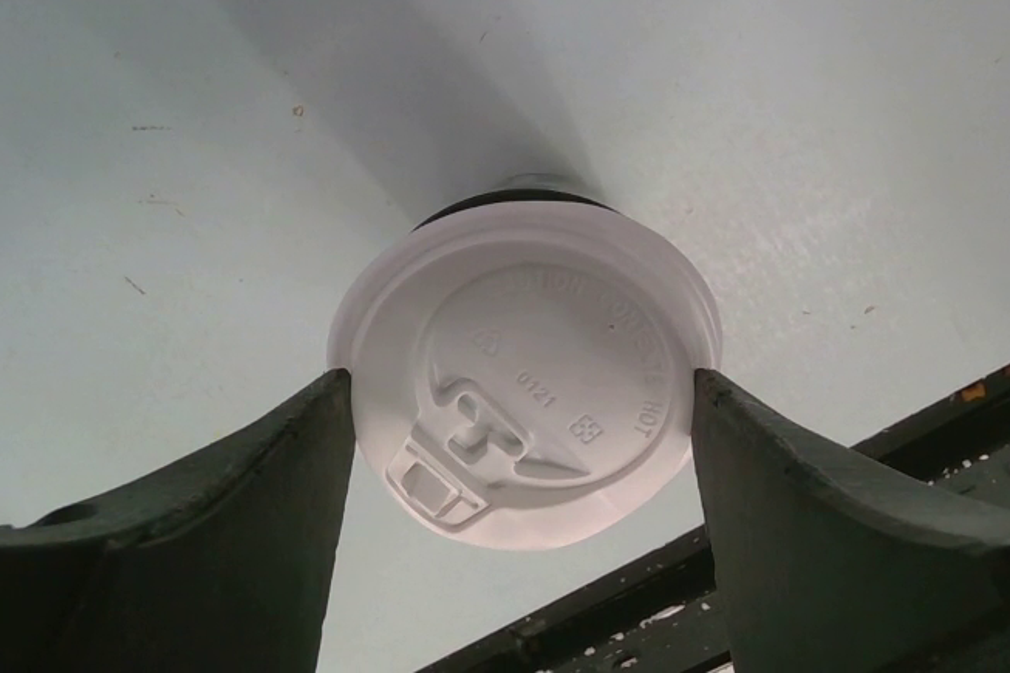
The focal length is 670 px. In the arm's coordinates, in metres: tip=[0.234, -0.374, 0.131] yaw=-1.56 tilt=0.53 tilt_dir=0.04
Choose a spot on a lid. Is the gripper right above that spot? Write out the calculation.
Lid: pixel (526, 325)
Where the gripper would land: (525, 383)
Error right in the image ≈ 0.000 m
Error up in the image ≈ 0.015 m
Image right, in the arm's axes = (cos(yaw), sin(yaw)) = (cos(-1.56), sin(-1.56)) = (0.011, -1.000)
Image up, in the arm's axes = (-sin(yaw), cos(yaw)) = (1.000, 0.011)
Move = error right × image right + error up × image up = 0.000 × (0.011, -1.000) + 0.015 × (1.000, 0.011) = (0.015, 0.000) m
Goal = tip + move = (0.234, -0.374) + (0.015, 0.000) = (0.249, -0.374) m
Length of the move = √(0.015² + 0.000²) = 0.015 m
Lined up (within 0.02 m)? 0.015 < 0.02, so yes
